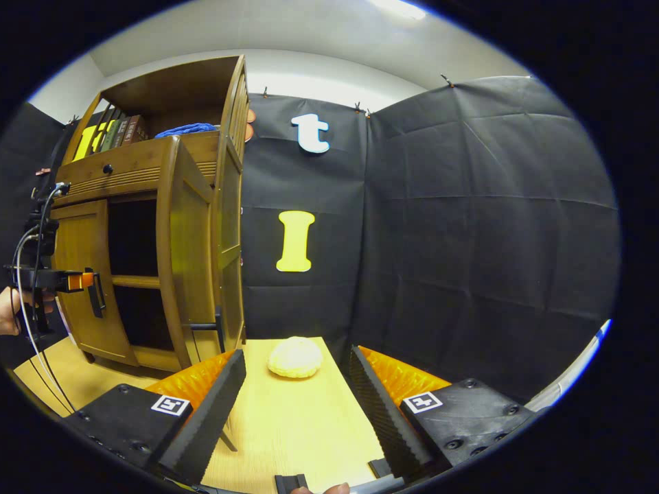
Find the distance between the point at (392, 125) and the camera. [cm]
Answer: 93.6 centimetres.
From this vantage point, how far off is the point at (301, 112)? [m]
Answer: 0.960 metres.
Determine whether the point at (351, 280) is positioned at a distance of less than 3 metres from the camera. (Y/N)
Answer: Y.
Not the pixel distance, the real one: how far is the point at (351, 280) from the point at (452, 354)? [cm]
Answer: 65.7 centimetres.
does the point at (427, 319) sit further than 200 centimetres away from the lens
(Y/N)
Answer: N.
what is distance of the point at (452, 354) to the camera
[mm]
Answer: 646 millimetres.
